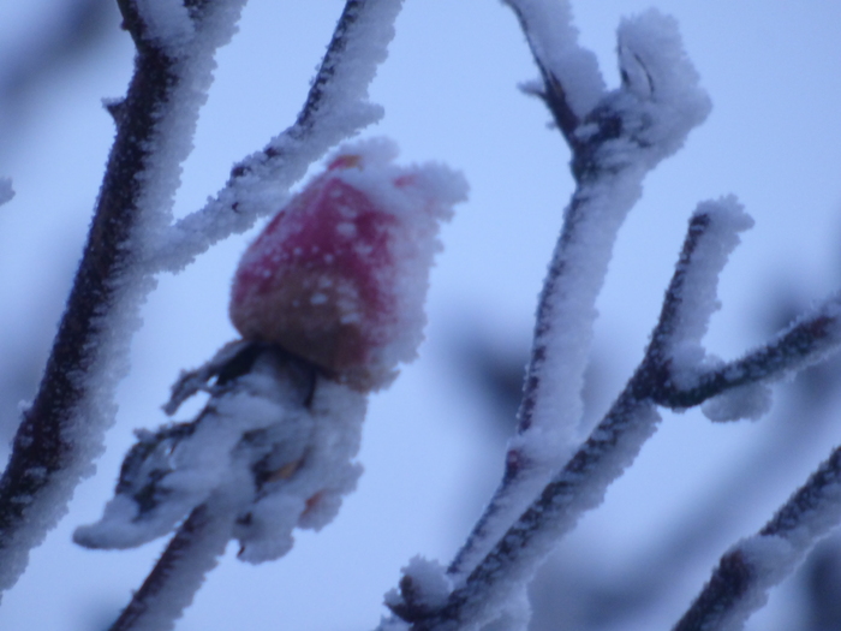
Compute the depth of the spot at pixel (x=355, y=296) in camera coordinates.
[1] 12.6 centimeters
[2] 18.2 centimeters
[1]
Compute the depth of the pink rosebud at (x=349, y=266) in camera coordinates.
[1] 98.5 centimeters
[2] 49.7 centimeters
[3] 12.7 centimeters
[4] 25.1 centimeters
[3]
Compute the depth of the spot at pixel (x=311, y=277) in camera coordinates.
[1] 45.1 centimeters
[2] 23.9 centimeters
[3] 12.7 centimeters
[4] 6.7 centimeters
[3]
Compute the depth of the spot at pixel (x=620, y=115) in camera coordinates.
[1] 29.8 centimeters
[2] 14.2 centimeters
[2]
